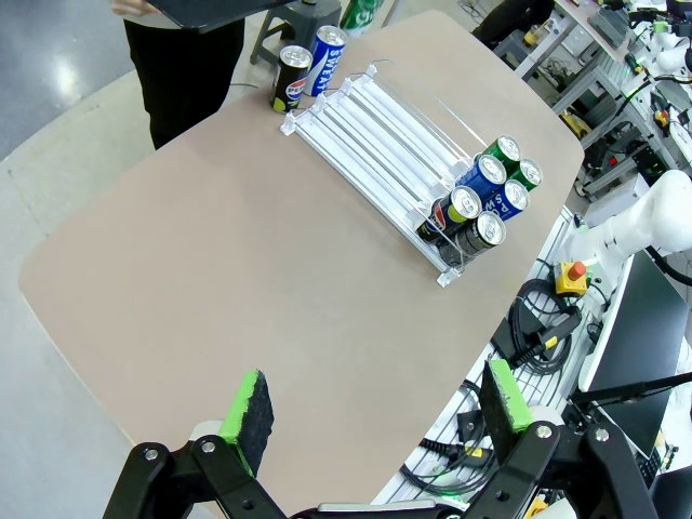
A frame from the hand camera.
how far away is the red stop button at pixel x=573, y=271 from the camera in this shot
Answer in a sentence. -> Seen from the camera, the red stop button at pixel x=573, y=271 lies at a depth of 839 millimeters.
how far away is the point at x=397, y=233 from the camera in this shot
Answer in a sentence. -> Seen from the camera, the point at x=397, y=233 lies at a depth of 634 millimeters.
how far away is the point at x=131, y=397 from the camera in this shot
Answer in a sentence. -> Seen from the camera, the point at x=131, y=397 lies at a depth of 434 millimeters.
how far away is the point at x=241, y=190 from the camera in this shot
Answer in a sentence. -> Seen from the camera, the point at x=241, y=190 lies at a depth of 571 millimeters.
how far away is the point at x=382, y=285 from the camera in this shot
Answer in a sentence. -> Seen from the camera, the point at x=382, y=285 lies at a depth of 596 millimeters.
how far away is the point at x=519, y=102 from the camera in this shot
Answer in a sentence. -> Seen from the camera, the point at x=519, y=102 lies at a depth of 894 millimeters.
